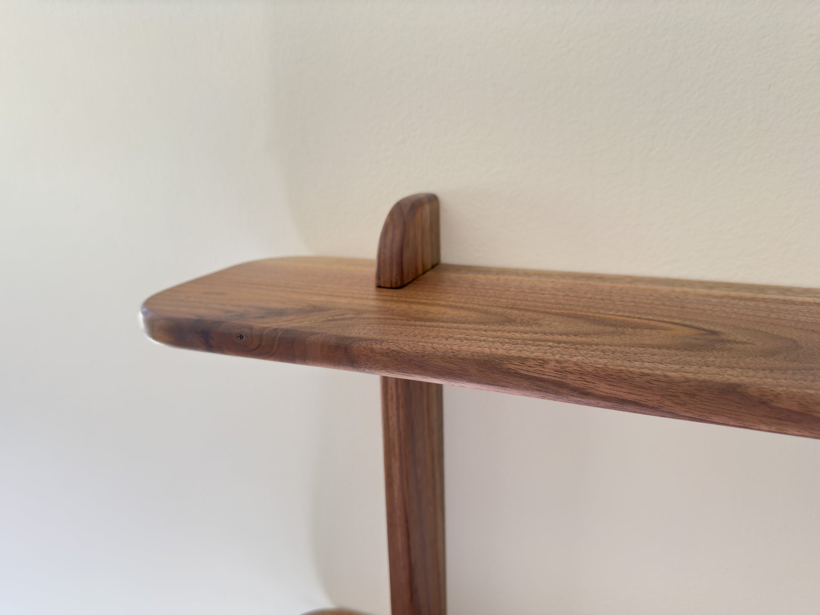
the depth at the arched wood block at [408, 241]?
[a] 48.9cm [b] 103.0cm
a
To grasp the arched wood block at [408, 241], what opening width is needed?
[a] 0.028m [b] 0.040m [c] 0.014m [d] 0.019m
b
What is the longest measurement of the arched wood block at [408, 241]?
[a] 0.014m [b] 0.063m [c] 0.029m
b
